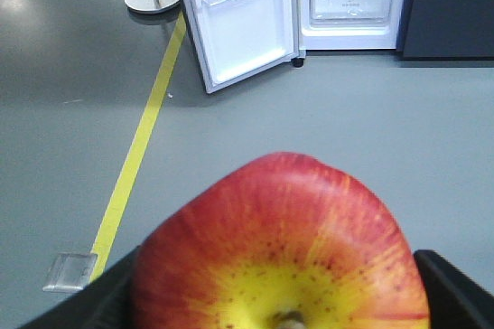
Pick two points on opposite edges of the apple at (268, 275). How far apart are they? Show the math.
Physical size: about 6.4 cm
Opposite edges: (134, 275), (418, 275)
Size in pixels = 418 - 134 = 284 px
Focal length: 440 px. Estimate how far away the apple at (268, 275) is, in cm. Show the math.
Depth = focal length * physical size / size in pixels = 440 * 6.4 / 284 = 9.9 cm
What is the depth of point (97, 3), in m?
2.090
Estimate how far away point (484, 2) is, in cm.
145.9
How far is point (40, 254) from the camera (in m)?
1.266
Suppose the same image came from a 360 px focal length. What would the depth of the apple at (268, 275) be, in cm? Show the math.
Depth = focal length * physical size / size in pixels = 360 * 6.4 / 284 = 8.1 cm
